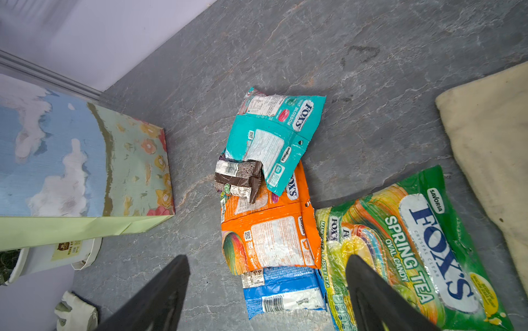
In your own frame, how far and which ways do you need to move to touch the cream fabric glove @ column 485, row 129? No need to be exact.
Right 218 millimetres, then up 30 millimetres, then forward 111 millimetres.
Whether the green packet @ column 414, row 229 is to the gripper's right. (Y/N)
Y.
Ignoring left-right and up-down, how far ahead of the fingers along the approach axis is the green packet @ column 414, row 229? No need to be exact.
67 millimetres.
